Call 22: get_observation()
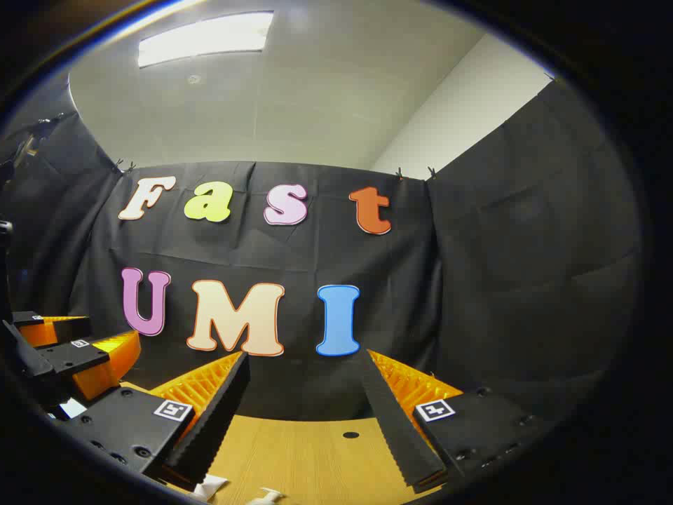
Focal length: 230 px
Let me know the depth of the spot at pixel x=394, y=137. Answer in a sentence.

From the viewpoint of this photo, the spot at pixel x=394, y=137 is 255.4 centimeters away.

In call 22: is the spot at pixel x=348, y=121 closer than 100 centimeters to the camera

No

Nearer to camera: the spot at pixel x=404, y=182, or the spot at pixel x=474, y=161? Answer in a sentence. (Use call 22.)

Looking at the spot at pixel x=404, y=182 and the spot at pixel x=474, y=161, the camera sits closer to the spot at pixel x=474, y=161.

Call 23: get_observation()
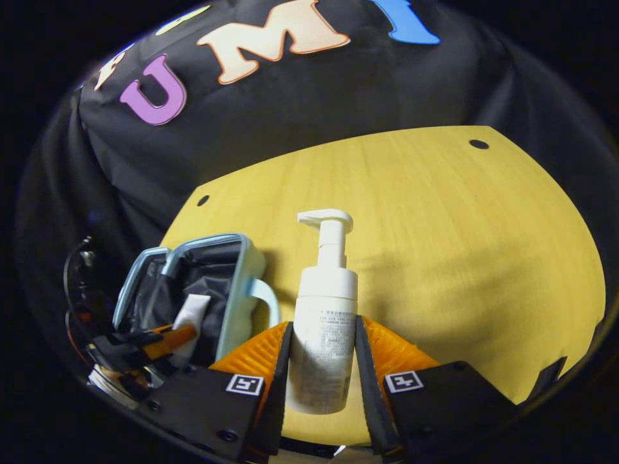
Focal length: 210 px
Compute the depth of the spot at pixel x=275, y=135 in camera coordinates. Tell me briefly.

The depth of the spot at pixel x=275, y=135 is 64.7 centimeters.

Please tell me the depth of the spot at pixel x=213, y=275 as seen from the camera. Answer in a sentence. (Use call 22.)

The distance from the camera to the spot at pixel x=213, y=275 is 82.6 centimeters.

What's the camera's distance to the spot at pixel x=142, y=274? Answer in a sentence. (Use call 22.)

The photo places the spot at pixel x=142, y=274 at a depth of 72.9 centimeters.

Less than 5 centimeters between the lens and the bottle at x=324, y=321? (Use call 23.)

No

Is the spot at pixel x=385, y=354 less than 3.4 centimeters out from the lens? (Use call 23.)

No

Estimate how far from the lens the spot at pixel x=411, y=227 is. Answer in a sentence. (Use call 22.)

The spot at pixel x=411, y=227 lies at roughly 111.1 centimeters from the camera.

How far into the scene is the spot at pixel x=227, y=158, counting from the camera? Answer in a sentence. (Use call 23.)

The camera is separated from the spot at pixel x=227, y=158 by 70.0 centimeters.

